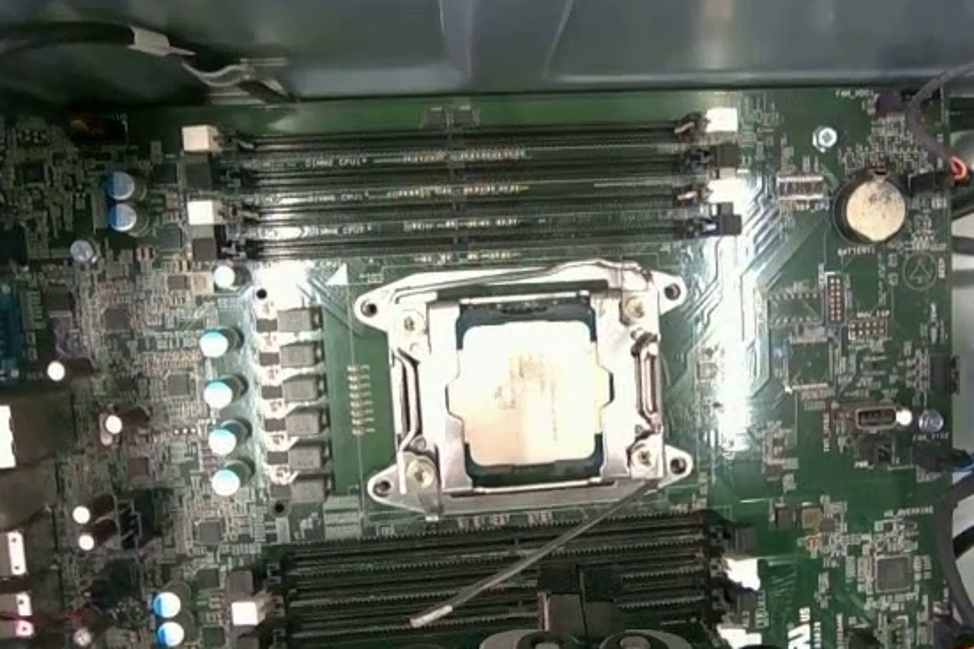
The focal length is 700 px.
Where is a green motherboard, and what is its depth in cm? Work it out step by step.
Position in the image: (138, 234)
Opposite edges: (77, 428), (951, 392)
Apparent size = sqrt((951 - 77)^2 + (428 - 392)^2) = 875 px
Real size: about 28.2 cm
Distance = focal length * real size / apparent size = 700 * 28.2 / 875 = 22.6 cm
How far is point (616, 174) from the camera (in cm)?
22.0
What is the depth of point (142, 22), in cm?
16.0
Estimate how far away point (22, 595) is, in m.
0.200
